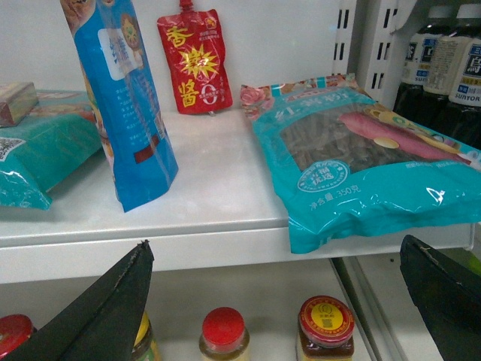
lateral correction for the red pouch at (194,64) = left
hand-frame displacement to the blue bag at (123,98) (centimeters; use signs: + is right and up and forward) = -9.9, 1.6, 15.0
the teal snack bag at (361,165) horizontal offset from tool tip (centimeters; positive means right) = 8.5
the red pouch at (194,64) forward distance from tips along the approach axis (centimeters) = 43.5
TCP to the teal snack bag at (361,165) along tool axis (centimeters) = 14.6
